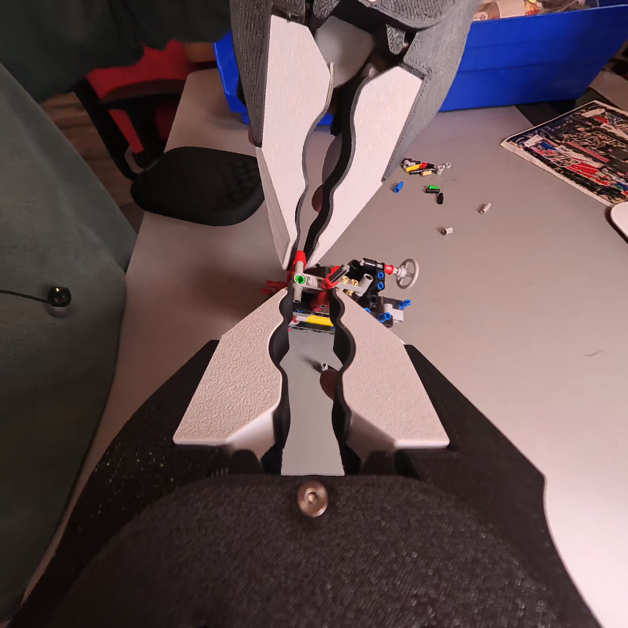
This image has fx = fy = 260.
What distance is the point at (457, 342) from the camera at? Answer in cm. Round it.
about 23 centimetres

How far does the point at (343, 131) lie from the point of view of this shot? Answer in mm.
about 127 millimetres

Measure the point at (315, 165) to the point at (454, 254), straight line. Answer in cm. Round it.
about 23 centimetres

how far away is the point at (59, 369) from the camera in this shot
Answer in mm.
about 193 millimetres

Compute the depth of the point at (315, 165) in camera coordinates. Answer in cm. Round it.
about 37 centimetres

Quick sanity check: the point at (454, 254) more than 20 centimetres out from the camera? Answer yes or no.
yes

